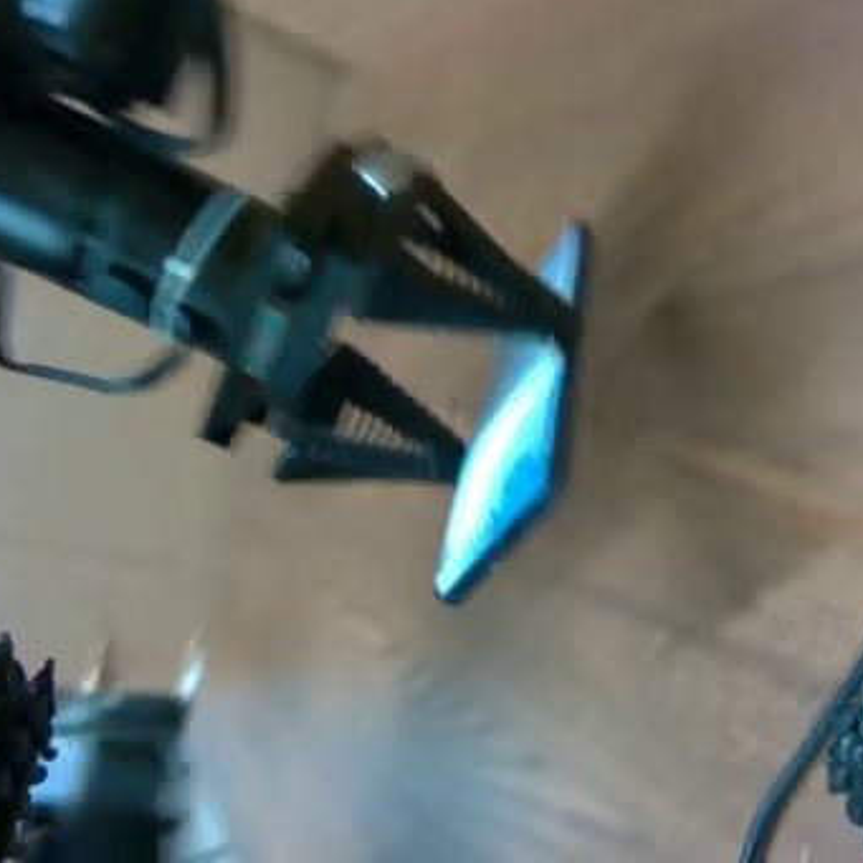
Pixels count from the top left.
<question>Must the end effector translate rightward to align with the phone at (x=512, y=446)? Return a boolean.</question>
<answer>True</answer>
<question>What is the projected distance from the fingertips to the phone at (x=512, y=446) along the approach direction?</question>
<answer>Looks like 16.4 centimetres.</answer>
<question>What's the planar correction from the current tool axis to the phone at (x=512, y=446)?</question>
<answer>The gripper should go 1.4 centimetres to the right and 5.2 centimetres down.</answer>
